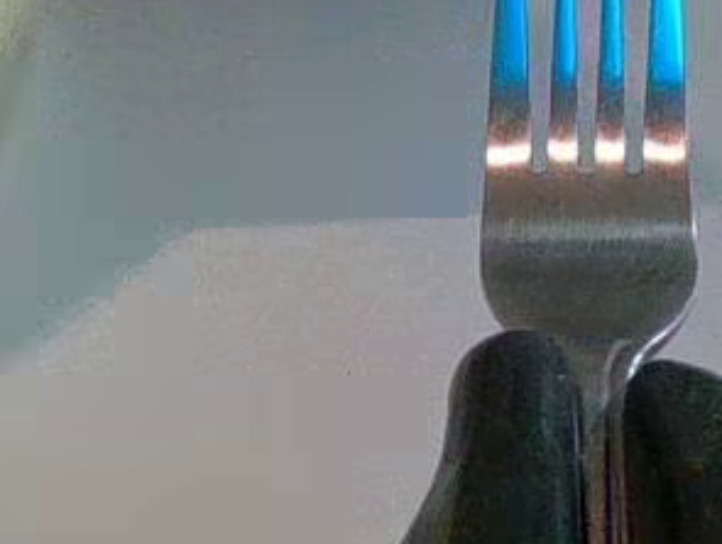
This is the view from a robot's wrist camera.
what's the real distance the spot at pixel column 595, row 270 to the fork at column 586, row 226
Use cm.

Around 0.6 centimetres

quick check: the spot at pixel column 3, row 378 or the fork at column 586, row 226 closer to cam?

The fork at column 586, row 226

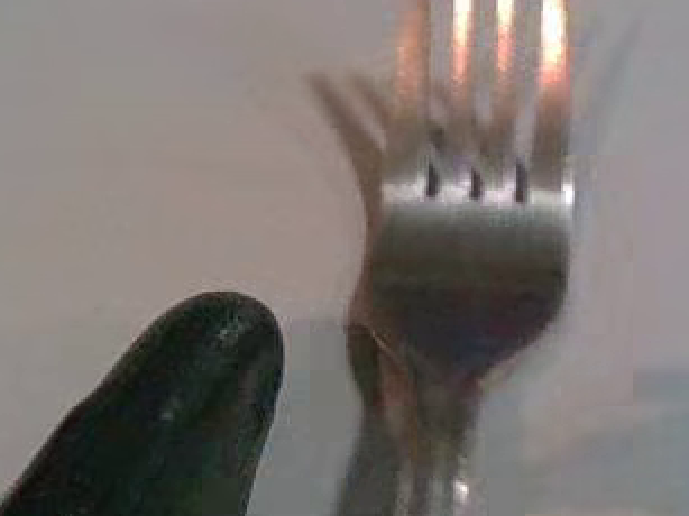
what's the real distance the spot at pixel column 528, row 470 to the spot at pixel column 607, row 438
Use cm.

Around 1.0 centimetres

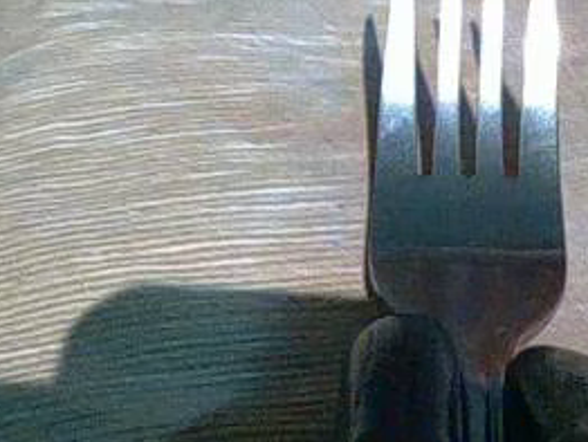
what's the real distance the spot at pixel column 286, row 84 to the spot at pixel column 194, row 25
Use cm.

Around 2.2 centimetres

